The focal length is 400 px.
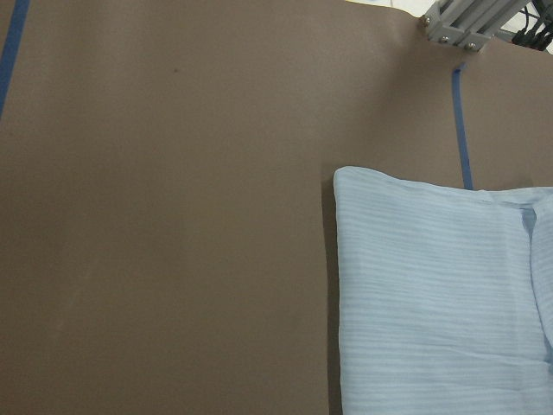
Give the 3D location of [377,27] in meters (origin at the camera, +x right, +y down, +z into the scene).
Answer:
(0.102, -0.186, 0.409)

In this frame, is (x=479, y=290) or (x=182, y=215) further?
(x=479, y=290)

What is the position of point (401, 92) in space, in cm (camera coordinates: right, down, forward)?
(12.1, -11.4, 39.1)

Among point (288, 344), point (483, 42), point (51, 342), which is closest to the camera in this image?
point (51, 342)

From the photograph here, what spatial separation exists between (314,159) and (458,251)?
0.15 meters

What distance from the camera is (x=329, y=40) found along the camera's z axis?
0.39 m

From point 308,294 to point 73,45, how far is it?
0.27 metres

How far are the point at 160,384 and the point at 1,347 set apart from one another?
98 millimetres

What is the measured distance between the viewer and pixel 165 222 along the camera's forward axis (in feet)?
0.96

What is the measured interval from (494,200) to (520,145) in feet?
0.27

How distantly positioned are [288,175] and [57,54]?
200 mm

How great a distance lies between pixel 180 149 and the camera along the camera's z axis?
0.31 meters

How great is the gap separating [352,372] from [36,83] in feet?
1.03

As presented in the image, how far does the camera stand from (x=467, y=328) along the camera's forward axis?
33.2 centimetres

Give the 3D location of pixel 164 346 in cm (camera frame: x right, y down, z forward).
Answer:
(-7.5, 9.1, 26.7)

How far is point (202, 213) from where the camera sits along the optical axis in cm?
30.1

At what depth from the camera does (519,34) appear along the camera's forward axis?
0.58m

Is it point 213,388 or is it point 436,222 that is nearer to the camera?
point 213,388

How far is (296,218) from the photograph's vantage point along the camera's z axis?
1.056 ft

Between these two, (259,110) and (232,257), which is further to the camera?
(259,110)

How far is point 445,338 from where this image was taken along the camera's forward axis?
1.064 feet

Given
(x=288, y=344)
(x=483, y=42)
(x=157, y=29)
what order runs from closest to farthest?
(x=288, y=344) → (x=157, y=29) → (x=483, y=42)

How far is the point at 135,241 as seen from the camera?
11.09 inches
